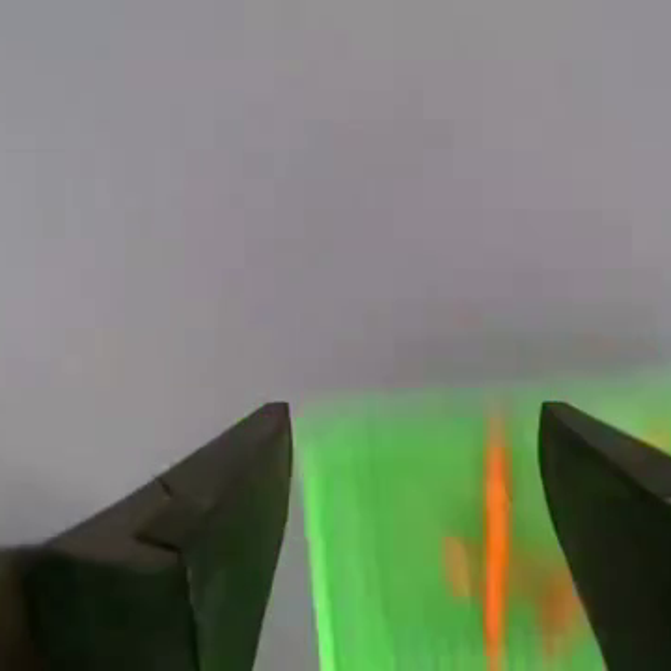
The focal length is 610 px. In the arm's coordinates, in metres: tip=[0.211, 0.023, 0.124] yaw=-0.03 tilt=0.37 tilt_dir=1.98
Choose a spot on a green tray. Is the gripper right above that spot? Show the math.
Green tray: pixel (390, 448)
Spot straight below the gripper: (441, 374)
Error right in the image ~ -0.019 m
Error up in the image ~ -0.029 m
Image right, in the arm's axes = (cos(yaw), sin(yaw)) = (cos(-0.03), sin(-0.03)) = (1.000, -0.030)
Image up, in the arm's axes = (-sin(yaw), cos(yaw)) = (0.030, 1.000)
Move = error right * image right + error up * image up = -0.019 * (1.000, -0.030) + (-0.029) * (0.030, 1.000) = (-0.020, -0.028) m
New position = tip + move = (0.211, 0.023) + (-0.020, -0.028) = (0.191, -0.005) m
Length of the move = sqrt((-0.020)**2 + (-0.028)**2) = 0.034 m
Lined up (within 0.02 m)? 0.034 >= 0.02, so no
